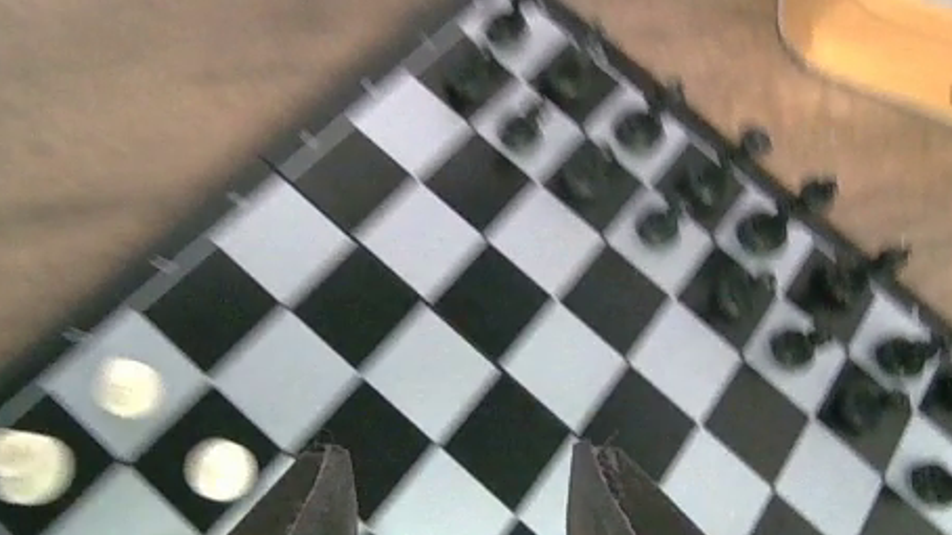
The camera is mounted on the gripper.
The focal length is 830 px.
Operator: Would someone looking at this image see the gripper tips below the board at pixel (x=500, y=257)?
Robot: yes
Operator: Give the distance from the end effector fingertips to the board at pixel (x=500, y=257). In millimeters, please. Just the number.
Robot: 189
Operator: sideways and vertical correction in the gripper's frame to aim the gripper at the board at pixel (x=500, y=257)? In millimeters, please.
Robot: right: 13, down: 65
